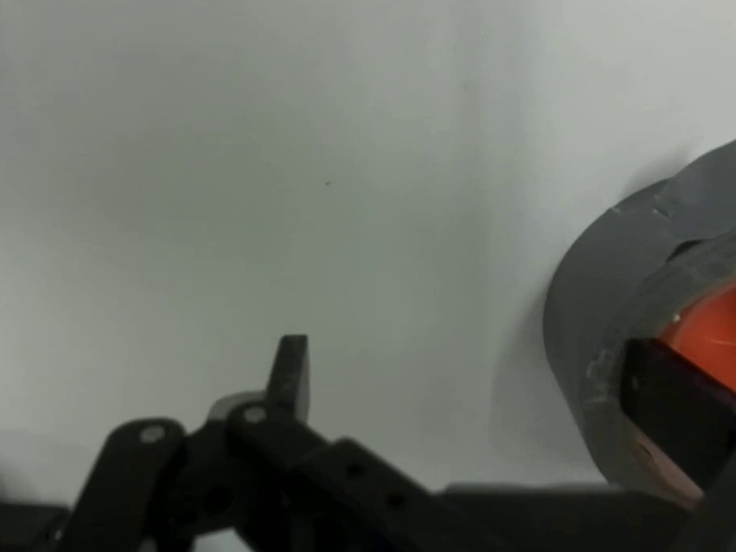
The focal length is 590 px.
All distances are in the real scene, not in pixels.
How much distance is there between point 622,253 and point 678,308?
2.5cm

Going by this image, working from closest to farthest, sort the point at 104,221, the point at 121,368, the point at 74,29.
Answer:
the point at 74,29, the point at 104,221, the point at 121,368

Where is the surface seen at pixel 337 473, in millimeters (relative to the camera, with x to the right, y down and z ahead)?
(-5, 31, 91)

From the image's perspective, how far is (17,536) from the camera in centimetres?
22.9

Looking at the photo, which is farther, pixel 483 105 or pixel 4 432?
pixel 4 432

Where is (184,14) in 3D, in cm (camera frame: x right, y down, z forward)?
(-5.6, -8.0, 17.9)

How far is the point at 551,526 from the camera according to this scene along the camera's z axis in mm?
89

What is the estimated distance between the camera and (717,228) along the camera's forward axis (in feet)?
0.491

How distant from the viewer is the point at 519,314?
21.0 cm

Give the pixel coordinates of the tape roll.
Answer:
(587, 295)

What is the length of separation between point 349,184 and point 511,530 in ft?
0.432

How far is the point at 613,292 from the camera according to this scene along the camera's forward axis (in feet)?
0.536

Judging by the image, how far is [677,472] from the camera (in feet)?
0.543

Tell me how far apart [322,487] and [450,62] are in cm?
13.8

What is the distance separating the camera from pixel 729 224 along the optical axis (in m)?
0.149

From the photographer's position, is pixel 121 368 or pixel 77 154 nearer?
pixel 77 154

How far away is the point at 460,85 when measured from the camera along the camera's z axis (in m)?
0.182

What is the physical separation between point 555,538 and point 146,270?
0.170 meters
